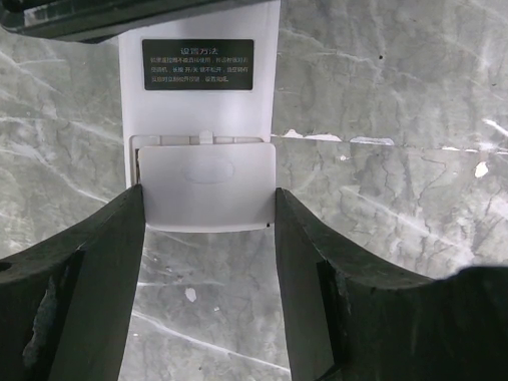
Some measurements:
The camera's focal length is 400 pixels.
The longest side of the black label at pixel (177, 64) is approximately 3.6 centimetres.
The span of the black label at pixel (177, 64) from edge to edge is 1.6 centimetres.
